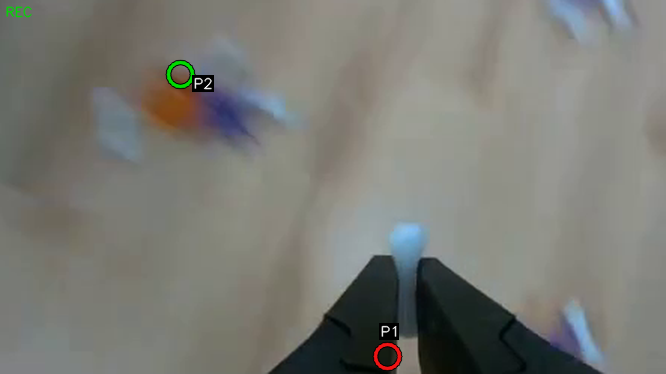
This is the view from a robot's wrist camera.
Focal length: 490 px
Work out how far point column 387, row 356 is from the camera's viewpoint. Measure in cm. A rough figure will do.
I'd say 6 centimeters.
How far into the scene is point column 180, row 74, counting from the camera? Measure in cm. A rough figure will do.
I'd estimate 21 centimeters.
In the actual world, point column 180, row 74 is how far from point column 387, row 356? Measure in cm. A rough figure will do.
Around 18 centimeters, point to point.
